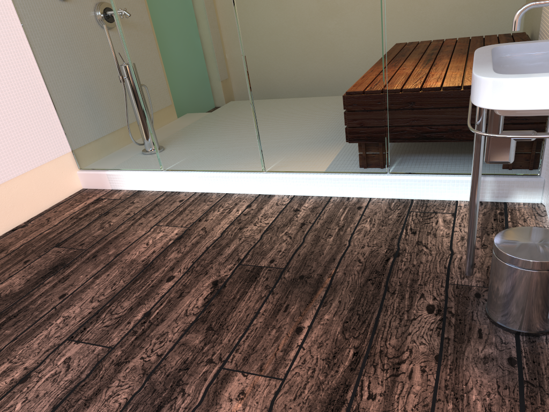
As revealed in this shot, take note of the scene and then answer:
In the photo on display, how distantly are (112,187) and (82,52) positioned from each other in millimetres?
851

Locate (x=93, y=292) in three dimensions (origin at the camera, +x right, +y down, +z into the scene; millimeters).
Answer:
(-768, 285, 2016)

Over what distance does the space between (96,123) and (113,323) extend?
5.18ft

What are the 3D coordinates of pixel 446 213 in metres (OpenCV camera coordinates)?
(0.81, -0.05, 2.24)

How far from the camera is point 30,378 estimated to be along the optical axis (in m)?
1.59

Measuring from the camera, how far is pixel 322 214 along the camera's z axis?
2395 mm

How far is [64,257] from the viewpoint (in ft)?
7.66

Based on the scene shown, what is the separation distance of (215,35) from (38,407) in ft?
5.96

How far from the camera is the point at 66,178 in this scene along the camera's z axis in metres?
3.10

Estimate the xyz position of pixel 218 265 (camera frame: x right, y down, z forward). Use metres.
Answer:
(-0.25, 0.18, 2.08)

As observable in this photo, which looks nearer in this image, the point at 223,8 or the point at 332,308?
the point at 332,308

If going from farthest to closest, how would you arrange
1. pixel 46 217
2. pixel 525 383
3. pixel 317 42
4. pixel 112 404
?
pixel 46 217 > pixel 317 42 > pixel 112 404 > pixel 525 383

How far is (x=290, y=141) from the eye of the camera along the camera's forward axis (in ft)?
8.29

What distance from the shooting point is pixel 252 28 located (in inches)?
90.5

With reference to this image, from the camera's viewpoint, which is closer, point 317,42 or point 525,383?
point 525,383

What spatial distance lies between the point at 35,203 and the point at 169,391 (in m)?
1.93

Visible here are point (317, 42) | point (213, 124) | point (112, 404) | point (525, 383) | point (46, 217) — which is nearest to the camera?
point (525, 383)

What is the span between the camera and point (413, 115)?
2229 millimetres

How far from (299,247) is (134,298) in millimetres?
738

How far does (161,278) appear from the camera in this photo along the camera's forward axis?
2.04m

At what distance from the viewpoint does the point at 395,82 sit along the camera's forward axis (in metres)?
2.18

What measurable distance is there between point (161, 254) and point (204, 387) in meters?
0.92
